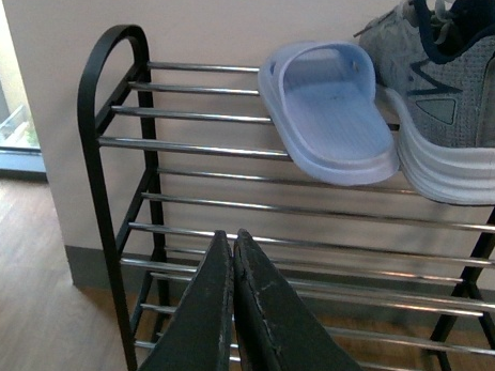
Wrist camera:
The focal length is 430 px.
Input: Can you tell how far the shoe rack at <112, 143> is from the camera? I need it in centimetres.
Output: 38.2 centimeters.
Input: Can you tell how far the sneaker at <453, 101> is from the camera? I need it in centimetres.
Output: 26.2 centimeters.
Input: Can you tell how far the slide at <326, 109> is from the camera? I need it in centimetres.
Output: 38.4 centimeters.
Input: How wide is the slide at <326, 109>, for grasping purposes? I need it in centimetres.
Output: 9.2 centimeters.
